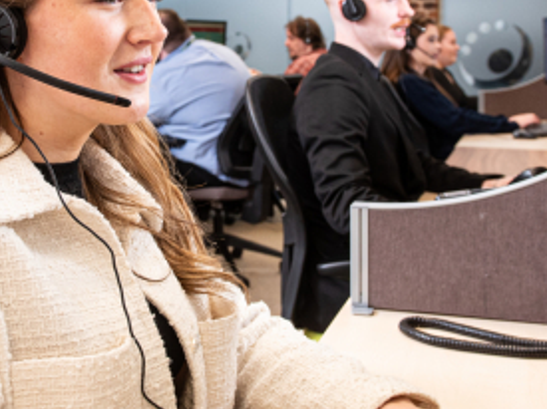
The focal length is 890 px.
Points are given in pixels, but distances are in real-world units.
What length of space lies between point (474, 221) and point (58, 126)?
0.64m

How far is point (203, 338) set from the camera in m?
0.96

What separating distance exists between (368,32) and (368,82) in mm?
151

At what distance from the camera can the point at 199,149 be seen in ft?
13.0

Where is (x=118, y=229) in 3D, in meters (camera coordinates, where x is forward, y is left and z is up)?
(0.98, 0.17, -0.03)

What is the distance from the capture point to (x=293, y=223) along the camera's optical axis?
2227 mm

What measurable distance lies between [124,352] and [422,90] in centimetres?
303

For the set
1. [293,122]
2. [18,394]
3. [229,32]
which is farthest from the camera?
[229,32]

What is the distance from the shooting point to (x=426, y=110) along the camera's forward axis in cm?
371

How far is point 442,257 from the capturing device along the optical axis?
1.31 metres

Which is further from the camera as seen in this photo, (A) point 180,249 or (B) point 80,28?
(A) point 180,249

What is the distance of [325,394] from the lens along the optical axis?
0.94 m

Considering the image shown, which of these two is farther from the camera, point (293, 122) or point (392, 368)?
point (293, 122)

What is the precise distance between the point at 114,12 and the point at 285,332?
0.44 m

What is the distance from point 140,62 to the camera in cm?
94

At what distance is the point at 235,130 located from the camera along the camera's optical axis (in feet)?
12.4

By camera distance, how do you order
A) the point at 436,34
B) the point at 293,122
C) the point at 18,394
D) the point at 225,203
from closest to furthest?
the point at 18,394, the point at 293,122, the point at 225,203, the point at 436,34

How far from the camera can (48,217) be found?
0.86 metres

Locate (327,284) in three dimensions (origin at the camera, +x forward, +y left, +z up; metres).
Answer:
(2.23, -0.13, -0.20)

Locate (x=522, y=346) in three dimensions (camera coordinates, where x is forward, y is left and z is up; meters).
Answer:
(1.17, -0.32, -0.19)

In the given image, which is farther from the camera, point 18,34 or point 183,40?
point 183,40

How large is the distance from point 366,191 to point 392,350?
0.87 metres

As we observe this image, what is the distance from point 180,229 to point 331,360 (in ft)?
0.82
